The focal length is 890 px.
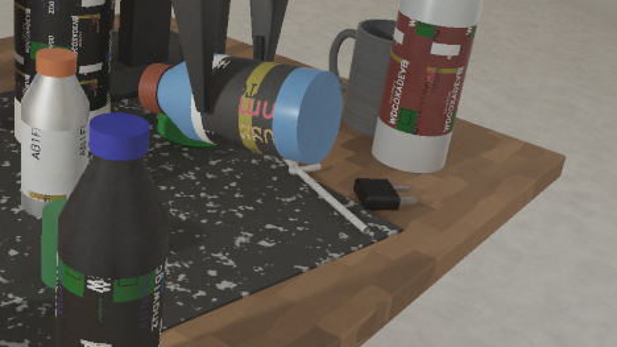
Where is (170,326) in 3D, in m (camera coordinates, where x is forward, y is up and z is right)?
(0.600, -0.104, -0.094)

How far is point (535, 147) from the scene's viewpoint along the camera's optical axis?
39.29 inches

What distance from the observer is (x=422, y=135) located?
87.2 centimetres

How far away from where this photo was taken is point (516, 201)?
34.63 inches

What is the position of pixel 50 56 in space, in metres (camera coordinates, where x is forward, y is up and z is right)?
(0.665, 0.088, -0.194)

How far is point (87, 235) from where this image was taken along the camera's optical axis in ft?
1.45

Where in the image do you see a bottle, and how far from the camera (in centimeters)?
(434,32), 82.8 centimeters

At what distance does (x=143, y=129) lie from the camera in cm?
44.2

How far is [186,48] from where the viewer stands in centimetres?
47.1

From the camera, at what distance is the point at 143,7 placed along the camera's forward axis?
0.99 m

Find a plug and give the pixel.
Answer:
(381, 194)

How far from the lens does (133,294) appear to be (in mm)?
459
